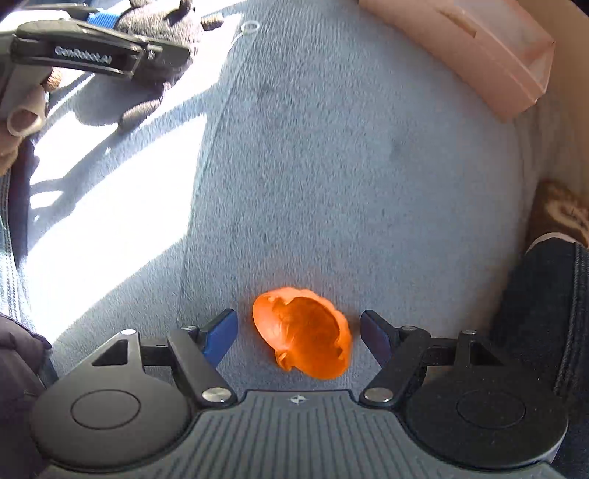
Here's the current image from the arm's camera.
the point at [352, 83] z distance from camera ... 16 cm.
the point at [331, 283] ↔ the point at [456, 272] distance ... 9 cm.
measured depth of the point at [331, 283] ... 15 cm.
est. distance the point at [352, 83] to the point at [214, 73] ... 10 cm.
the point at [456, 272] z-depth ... 16 cm.
